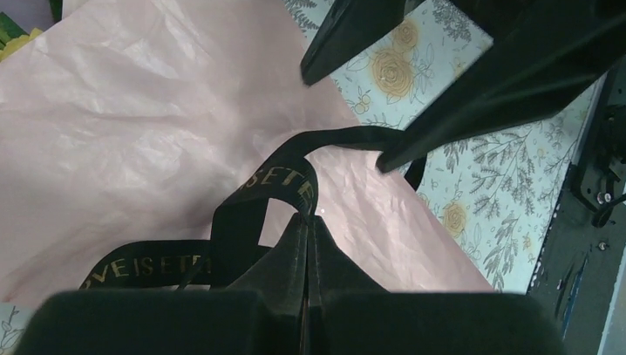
Looking at this photo, what's the depth of the point at x=73, y=113? A rough figure will do.

The z-distance from the camera to the point at x=73, y=113 is 0.17 meters.

Which sits closer to the camera, the point at x=104, y=157 or the point at x=310, y=71, in this frame?

Of the point at x=104, y=157 and the point at x=310, y=71, the camera is closer to the point at x=310, y=71.

Determine whether the point at x=454, y=55 is positioned at a distance of less than 0.24 meters from the camera. Return a boolean.

False

So how far away from us is the point at x=304, y=3 in this picture? A rough figure will do.

Relative to the camera, the point at x=304, y=3 sits at a depth of 0.30 meters.

What is the distance between the camera and the point at x=35, y=52? A rough figure will do.

The point at x=35, y=52 has a depth from the camera of 0.16 meters.

I want to know how far the point at x=74, y=124 is from the camera. A rough figure will do.

The image puts the point at x=74, y=124 at a depth of 0.17 meters.

Find the real distance, not the image one, between the point at x=74, y=124 and the point at x=454, y=55. A rough figure will do.

Between the point at x=74, y=124 and the point at x=454, y=55, the distance is 0.32 meters.

